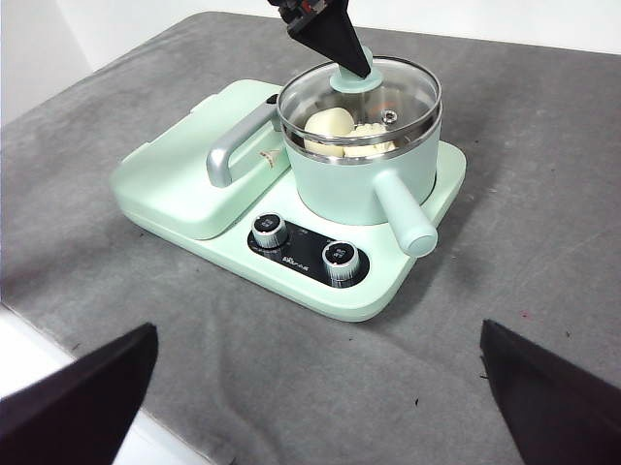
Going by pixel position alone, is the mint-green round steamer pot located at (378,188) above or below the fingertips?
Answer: above
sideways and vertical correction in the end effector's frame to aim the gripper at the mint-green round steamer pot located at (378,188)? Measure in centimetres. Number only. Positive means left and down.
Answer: (-5.4, 3.3)
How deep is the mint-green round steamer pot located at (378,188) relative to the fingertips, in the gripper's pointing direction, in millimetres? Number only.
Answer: 273
